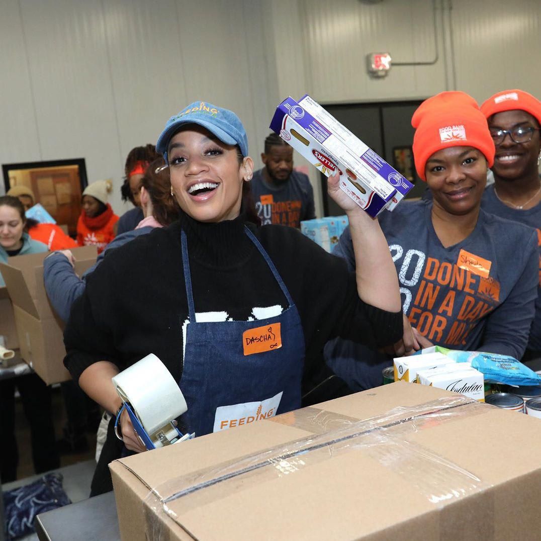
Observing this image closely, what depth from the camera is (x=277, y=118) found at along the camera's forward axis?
1.26 meters

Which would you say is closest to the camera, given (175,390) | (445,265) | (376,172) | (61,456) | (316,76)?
(175,390)

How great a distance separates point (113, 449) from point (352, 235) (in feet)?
2.41

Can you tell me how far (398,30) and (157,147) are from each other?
283 inches

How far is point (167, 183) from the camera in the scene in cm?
210

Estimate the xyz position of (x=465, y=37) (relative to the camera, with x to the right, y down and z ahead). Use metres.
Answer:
(2.70, -3.22, 8.16)

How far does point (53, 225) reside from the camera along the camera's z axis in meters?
4.44

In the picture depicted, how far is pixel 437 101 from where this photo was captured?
1893mm

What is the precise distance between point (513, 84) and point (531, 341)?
7.87m

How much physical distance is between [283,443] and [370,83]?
742 centimetres

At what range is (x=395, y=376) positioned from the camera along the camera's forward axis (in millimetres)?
1279

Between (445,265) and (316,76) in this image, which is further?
(316,76)

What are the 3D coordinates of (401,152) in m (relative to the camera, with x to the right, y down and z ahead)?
(1.78, -1.61, 8.00)

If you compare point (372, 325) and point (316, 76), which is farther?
point (316, 76)

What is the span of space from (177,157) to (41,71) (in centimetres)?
531

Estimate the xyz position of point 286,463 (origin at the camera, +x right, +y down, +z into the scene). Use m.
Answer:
(0.02, 0.23, 0.71)

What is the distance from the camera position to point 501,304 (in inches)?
69.2

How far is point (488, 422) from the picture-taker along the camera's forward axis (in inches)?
31.2

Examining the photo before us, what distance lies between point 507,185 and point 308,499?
1.87 metres

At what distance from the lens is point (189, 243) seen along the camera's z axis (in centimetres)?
136

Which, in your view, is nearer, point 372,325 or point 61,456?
point 372,325

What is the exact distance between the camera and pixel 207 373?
4.11 feet

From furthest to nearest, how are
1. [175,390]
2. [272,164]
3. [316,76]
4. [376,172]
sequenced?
[316,76] > [272,164] > [376,172] > [175,390]
